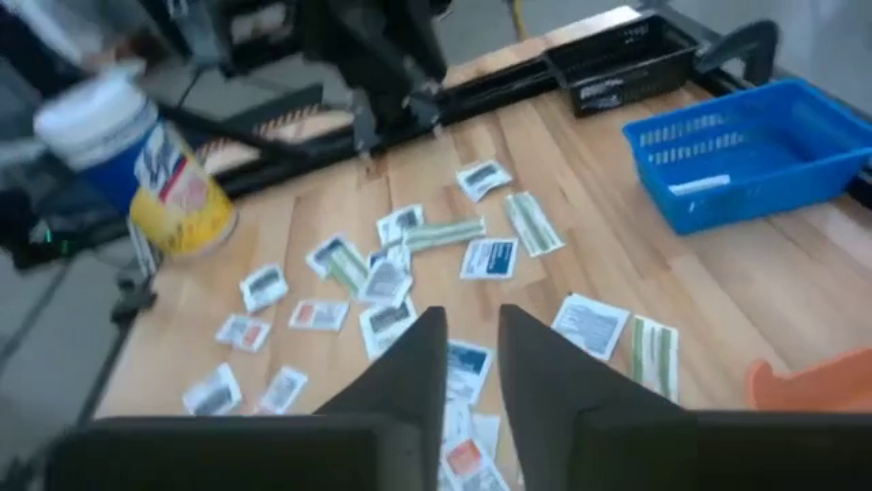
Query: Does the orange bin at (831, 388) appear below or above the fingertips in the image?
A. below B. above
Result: A. below
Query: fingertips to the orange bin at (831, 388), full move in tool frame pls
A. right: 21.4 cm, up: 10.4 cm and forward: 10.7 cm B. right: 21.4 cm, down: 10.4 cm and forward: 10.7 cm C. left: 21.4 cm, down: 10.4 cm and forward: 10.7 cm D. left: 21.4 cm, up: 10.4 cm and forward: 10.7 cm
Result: B. right: 21.4 cm, down: 10.4 cm and forward: 10.7 cm
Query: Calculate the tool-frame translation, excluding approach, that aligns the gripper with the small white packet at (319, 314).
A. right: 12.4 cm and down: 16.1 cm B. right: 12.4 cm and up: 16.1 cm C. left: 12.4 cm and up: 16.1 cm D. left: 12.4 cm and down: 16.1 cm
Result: D. left: 12.4 cm and down: 16.1 cm
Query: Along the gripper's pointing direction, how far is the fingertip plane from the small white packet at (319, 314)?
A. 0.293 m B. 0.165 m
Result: A. 0.293 m
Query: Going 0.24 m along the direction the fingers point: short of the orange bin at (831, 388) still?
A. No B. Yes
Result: A. No
